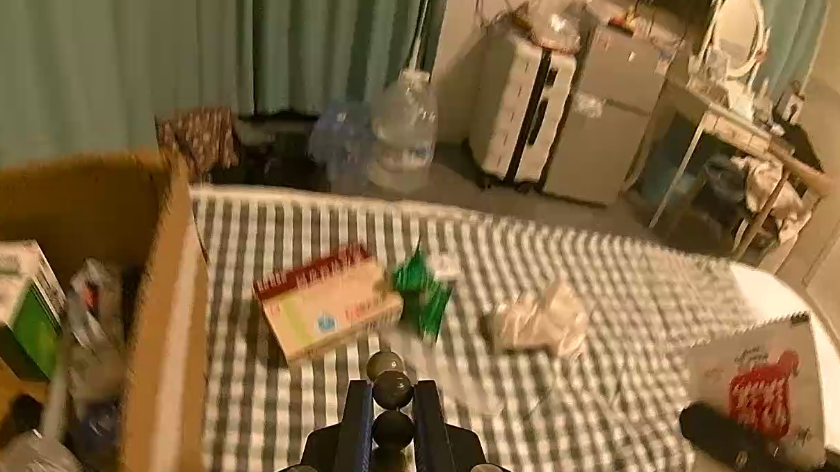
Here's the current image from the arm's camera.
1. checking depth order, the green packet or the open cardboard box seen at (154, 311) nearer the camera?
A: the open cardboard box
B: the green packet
A: the open cardboard box
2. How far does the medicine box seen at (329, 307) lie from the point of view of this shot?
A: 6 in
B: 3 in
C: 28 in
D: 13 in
D: 13 in
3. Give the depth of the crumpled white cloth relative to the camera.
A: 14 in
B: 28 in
A: 14 in
